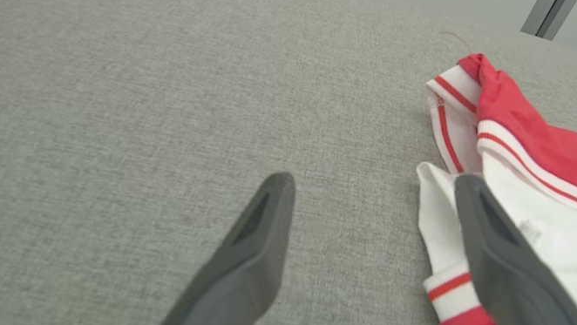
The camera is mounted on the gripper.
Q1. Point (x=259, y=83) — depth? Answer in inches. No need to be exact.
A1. roughly 10 inches

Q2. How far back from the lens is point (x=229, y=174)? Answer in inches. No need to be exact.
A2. roughly 8 inches

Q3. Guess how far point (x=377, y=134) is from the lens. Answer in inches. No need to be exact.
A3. roughly 9 inches

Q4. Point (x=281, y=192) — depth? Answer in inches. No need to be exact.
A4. roughly 4 inches

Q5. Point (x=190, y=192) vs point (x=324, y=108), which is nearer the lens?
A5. point (x=190, y=192)

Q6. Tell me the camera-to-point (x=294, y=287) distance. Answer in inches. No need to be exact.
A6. roughly 6 inches

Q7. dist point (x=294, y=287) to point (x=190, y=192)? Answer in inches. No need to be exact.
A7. roughly 2 inches

